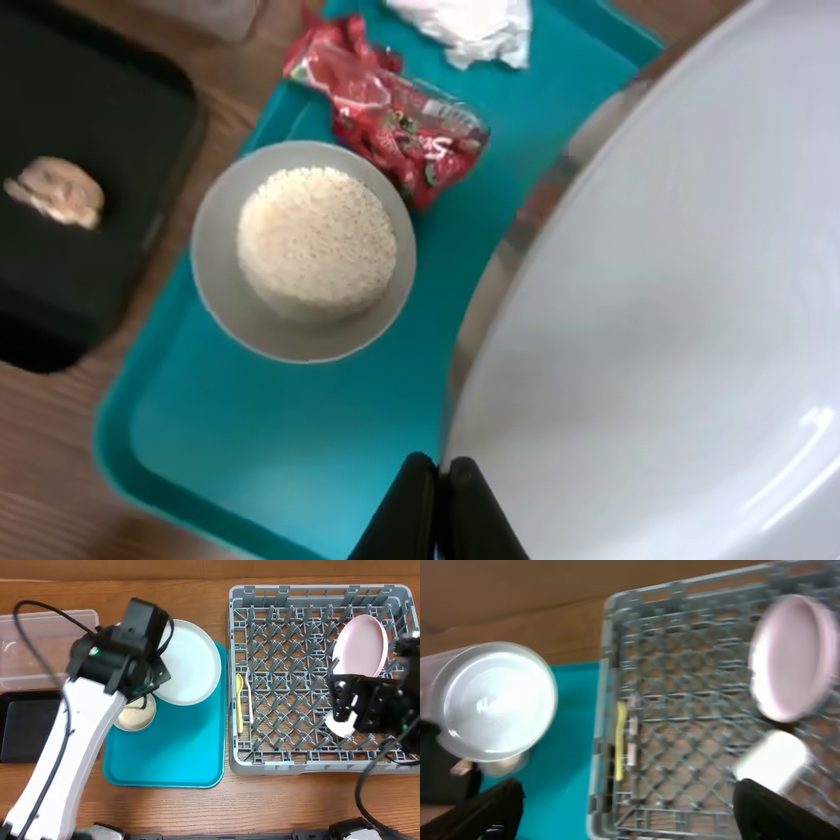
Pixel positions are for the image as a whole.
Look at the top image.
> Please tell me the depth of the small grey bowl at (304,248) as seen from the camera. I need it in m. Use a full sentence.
The z-distance from the camera to the small grey bowl at (304,248) is 0.318 m.
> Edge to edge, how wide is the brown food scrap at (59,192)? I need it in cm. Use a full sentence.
The physical width of the brown food scrap at (59,192) comes out to 3.4 cm.
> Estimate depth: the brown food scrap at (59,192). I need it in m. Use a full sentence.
The brown food scrap at (59,192) sits 0.300 m from the camera.
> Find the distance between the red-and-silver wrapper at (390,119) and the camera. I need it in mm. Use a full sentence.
The range from the camera to the red-and-silver wrapper at (390,119) is 292 mm.
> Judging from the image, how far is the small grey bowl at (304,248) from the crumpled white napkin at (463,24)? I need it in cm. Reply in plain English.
Straight-line distance, the small grey bowl at (304,248) to the crumpled white napkin at (463,24): 16.0 cm.
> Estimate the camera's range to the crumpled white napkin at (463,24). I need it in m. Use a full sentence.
Along the camera's viewing axis, the crumpled white napkin at (463,24) is 0.302 m out.
